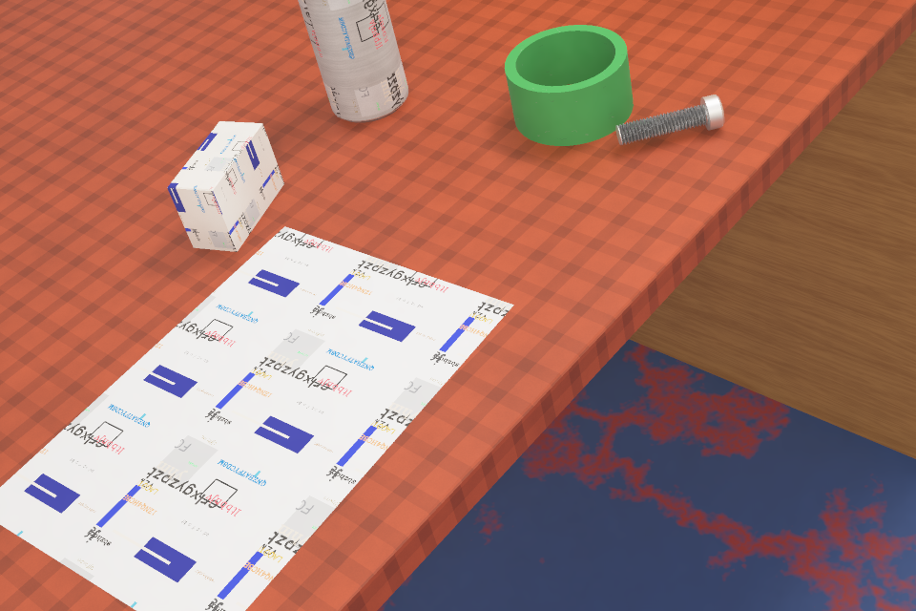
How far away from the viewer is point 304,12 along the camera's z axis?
0.957m

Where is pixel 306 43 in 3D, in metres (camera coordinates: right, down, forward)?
(-0.138, -0.239, 1.129)

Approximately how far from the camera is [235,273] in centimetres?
89.9

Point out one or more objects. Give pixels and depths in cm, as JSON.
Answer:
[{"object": "bolt", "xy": [674, 121], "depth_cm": 90.5}, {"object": "box", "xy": [226, 185], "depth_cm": 89.5}]

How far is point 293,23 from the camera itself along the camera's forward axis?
116.3cm

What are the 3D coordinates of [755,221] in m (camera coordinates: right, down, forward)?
(0.348, -0.099, 1.449)

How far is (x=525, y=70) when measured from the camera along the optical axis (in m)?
0.966

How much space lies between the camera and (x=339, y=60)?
97.1cm

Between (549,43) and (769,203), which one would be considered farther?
(769,203)

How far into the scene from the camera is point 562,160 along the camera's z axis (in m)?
0.923

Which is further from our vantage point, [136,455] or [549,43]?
[549,43]

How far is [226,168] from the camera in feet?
2.937

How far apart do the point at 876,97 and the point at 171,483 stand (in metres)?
0.816

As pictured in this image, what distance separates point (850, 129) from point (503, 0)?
0.405 m

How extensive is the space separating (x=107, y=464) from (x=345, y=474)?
0.527 feet

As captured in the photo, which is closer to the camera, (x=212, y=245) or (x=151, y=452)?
(x=151, y=452)

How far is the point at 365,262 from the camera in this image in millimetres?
879

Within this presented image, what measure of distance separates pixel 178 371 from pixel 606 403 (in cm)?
94.7
